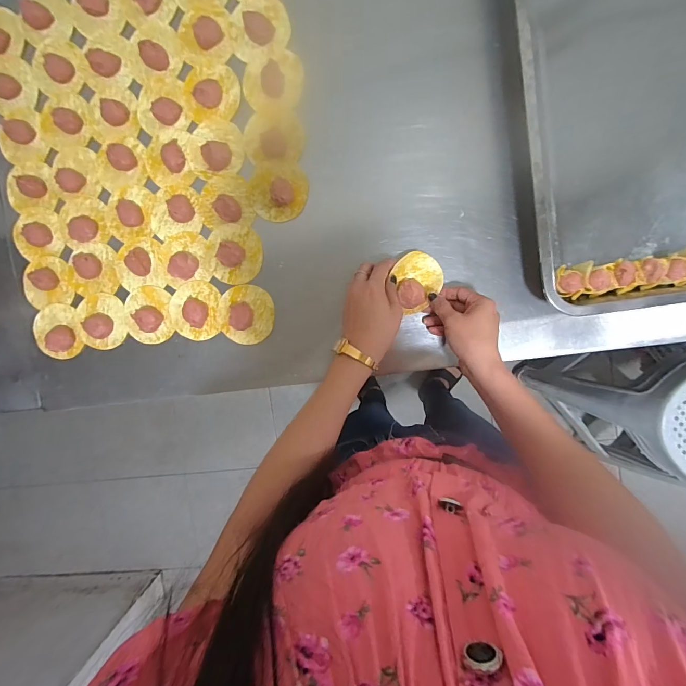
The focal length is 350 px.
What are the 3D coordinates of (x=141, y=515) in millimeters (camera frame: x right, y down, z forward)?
(-843, 715, 1434)

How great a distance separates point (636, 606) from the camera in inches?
6.82

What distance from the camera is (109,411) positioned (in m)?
1.402

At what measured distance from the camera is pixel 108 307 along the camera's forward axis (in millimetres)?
506

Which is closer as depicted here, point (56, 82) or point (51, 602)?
point (56, 82)

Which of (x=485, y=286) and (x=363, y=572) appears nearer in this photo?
(x=363, y=572)

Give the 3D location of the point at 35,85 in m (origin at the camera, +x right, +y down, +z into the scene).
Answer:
(-0.438, -0.366, 0.480)

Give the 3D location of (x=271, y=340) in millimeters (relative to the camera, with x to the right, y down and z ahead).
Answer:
(-103, -3, 499)

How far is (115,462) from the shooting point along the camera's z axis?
1.427 meters

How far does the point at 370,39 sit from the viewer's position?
52.4cm

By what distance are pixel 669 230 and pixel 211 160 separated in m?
0.586

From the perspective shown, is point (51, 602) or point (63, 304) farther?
point (51, 602)

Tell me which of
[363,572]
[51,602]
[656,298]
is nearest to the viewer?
[363,572]

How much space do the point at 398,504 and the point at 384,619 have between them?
83 millimetres

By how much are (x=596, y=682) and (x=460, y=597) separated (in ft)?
0.192

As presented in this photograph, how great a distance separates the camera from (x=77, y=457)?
144.4cm

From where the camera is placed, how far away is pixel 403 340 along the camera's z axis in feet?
1.602

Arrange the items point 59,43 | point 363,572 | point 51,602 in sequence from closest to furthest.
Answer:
point 363,572, point 59,43, point 51,602

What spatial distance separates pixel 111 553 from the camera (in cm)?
142.2

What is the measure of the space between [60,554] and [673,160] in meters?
2.198

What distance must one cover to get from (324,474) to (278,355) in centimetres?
20.2

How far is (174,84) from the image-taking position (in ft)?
1.552

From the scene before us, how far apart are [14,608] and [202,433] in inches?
36.99
